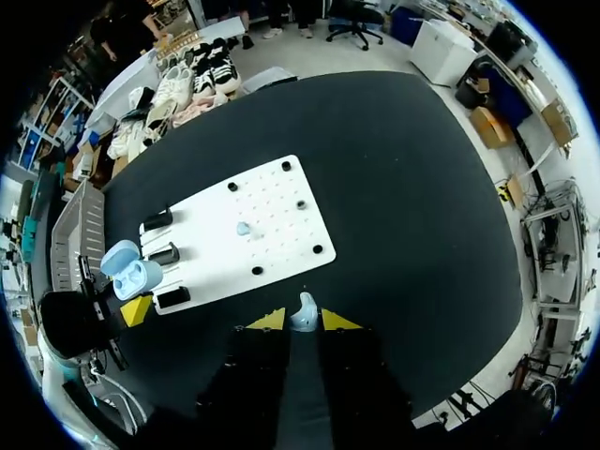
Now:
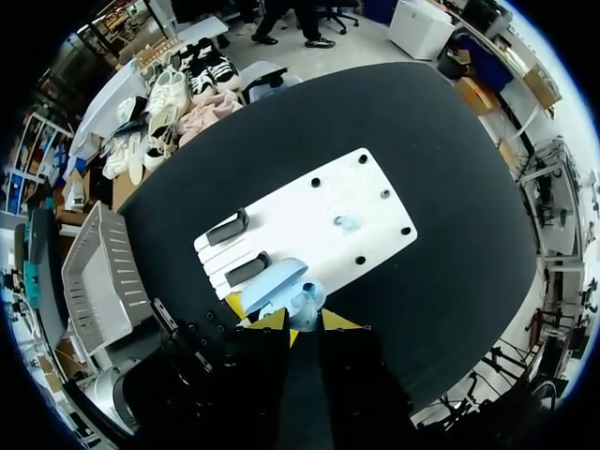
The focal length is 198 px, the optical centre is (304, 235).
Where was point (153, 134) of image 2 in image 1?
[149, 125]
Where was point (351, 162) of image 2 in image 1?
[275, 169]
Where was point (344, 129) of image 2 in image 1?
[282, 136]
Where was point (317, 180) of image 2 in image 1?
[233, 184]
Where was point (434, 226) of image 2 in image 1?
[361, 249]
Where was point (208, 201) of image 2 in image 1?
[157, 193]
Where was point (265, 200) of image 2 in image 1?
[192, 198]
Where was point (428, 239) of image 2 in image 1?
[349, 263]
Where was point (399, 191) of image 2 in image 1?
[323, 204]
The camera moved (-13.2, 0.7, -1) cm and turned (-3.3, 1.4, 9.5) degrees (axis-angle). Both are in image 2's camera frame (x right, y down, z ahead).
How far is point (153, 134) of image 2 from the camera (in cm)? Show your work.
Same point in image 1: (149, 125)
Lens distortion: too large to triangulate
Depth ~ 44.0 cm
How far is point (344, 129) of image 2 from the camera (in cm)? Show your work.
Same point in image 1: (282, 136)
Lens distortion: too large to triangulate
Depth ~ 28.3 cm
